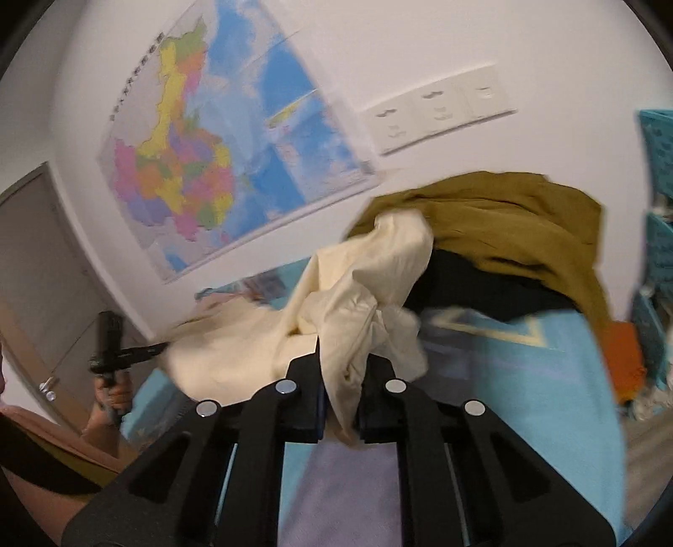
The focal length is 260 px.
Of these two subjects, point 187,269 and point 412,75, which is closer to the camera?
point 412,75

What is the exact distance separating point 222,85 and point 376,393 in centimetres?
58.0

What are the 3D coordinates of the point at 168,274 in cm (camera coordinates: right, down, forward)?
(-66.2, -0.3, 85.7)

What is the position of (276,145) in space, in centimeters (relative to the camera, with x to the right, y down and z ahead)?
(-11.9, -24.8, 44.4)

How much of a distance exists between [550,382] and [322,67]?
1.704 ft

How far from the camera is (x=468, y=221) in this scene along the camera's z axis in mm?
295

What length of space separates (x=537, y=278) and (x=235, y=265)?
2.254ft

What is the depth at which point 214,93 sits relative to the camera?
1.312 ft

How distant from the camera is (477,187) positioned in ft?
1.12

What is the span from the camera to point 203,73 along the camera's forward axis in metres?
0.37

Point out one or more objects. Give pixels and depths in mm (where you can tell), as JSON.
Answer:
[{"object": "door", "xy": [37, 260]}, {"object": "map", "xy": [211, 169], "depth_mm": 518}, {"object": "olive garment", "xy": [505, 224], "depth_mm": 251}]

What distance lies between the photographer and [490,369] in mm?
210

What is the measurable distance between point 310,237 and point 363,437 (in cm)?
50.7

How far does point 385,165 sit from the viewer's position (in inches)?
16.18

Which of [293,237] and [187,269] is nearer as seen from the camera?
[293,237]

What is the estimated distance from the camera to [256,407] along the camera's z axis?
0.07m

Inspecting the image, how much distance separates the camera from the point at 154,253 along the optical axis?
0.81 meters

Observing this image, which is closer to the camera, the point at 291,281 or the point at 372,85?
the point at 372,85
